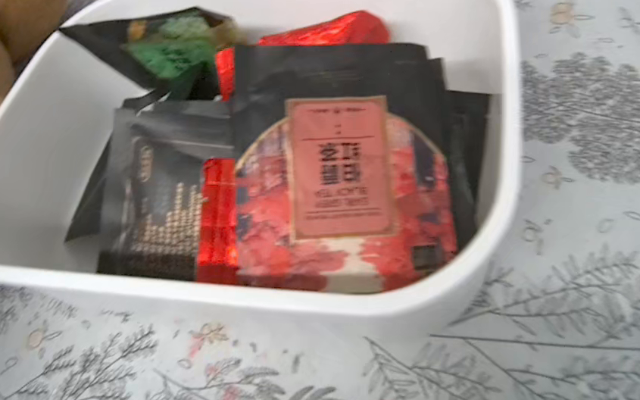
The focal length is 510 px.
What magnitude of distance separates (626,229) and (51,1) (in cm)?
39.3

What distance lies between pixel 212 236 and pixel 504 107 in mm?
117

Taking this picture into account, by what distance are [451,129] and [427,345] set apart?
0.264 feet

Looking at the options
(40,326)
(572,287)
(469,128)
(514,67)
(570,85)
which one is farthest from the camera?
(40,326)

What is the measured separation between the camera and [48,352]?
25.7 centimetres

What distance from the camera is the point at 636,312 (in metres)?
0.190

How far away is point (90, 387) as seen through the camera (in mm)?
241

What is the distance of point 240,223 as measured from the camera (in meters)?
0.186

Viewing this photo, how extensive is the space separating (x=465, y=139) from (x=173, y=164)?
12.9cm

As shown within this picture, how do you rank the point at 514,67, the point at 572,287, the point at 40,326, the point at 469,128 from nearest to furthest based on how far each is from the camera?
1. the point at 514,67
2. the point at 572,287
3. the point at 469,128
4. the point at 40,326

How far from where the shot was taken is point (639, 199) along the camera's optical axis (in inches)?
8.21

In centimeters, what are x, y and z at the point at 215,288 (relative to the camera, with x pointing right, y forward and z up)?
(-3.4, 17.0, -2.6)

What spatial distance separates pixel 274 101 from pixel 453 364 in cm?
11.6

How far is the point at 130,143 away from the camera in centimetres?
22.8

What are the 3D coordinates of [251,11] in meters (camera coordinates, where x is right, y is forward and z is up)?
(-0.037, 0.271, 0.096)

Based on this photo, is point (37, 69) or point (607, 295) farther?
point (37, 69)

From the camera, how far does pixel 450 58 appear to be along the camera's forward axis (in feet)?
0.835

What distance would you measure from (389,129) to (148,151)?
10.9cm

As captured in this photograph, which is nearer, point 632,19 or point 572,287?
point 572,287

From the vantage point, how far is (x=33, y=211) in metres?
0.268

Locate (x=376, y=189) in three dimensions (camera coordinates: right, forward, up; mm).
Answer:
(21, 185, 5)

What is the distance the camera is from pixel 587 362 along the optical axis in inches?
7.36

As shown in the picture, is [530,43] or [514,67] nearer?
[514,67]
